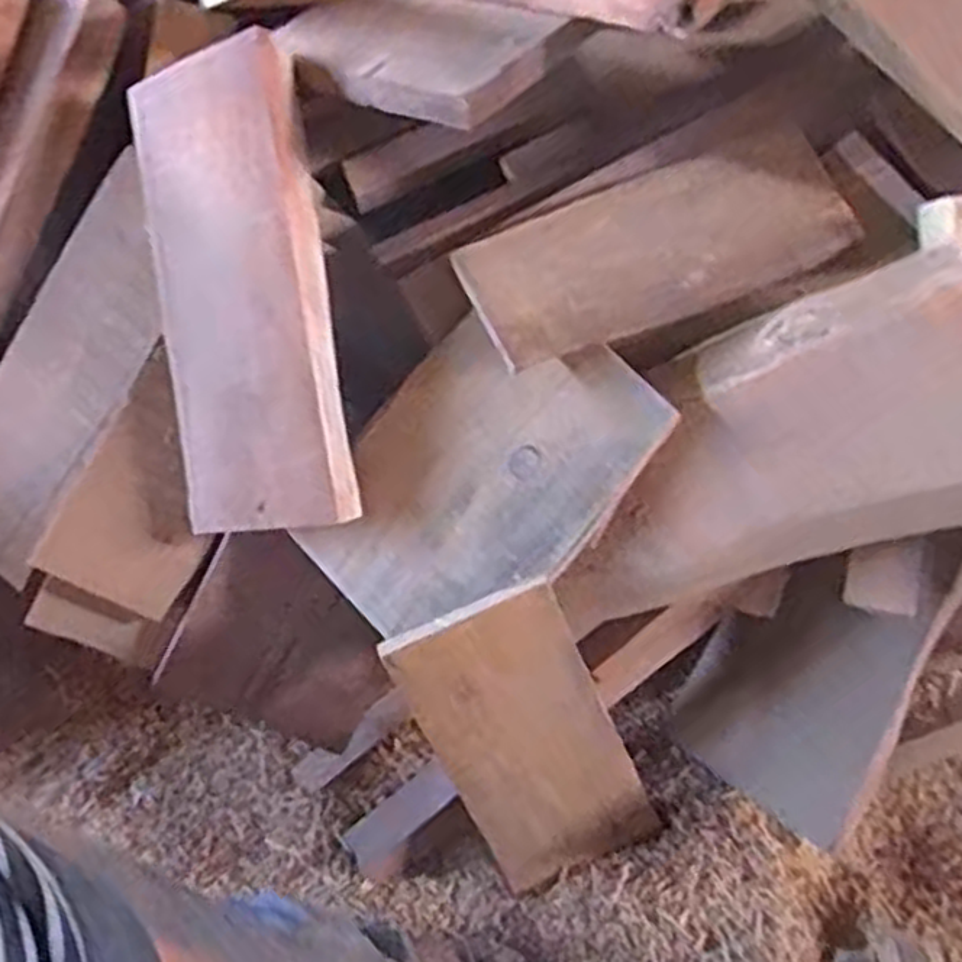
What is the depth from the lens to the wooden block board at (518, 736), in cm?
94.3
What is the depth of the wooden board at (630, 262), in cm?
89.8
